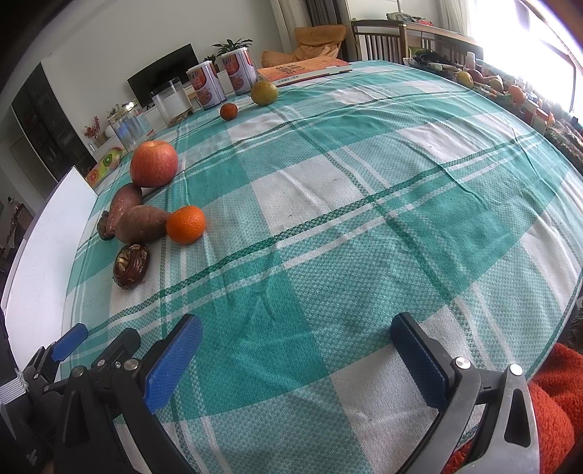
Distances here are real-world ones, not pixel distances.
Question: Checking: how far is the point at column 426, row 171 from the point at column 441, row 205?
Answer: 0.043m

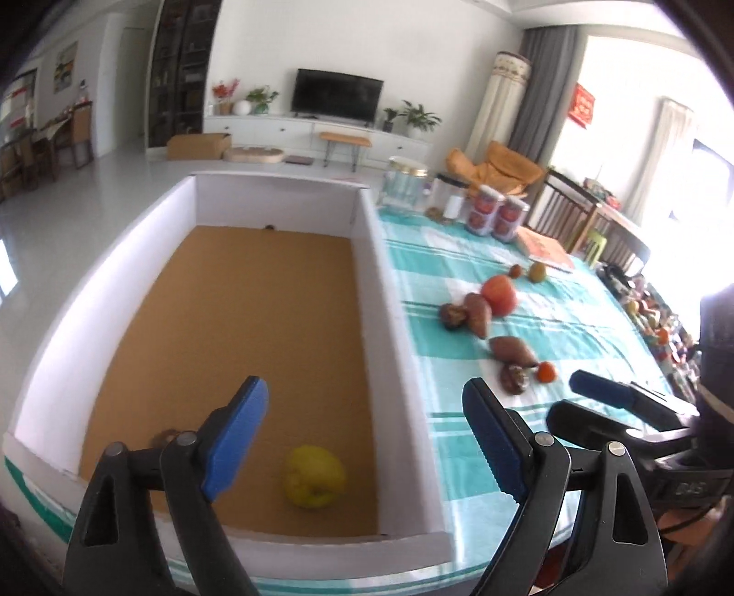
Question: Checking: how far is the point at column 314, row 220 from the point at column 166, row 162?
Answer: 2.752m

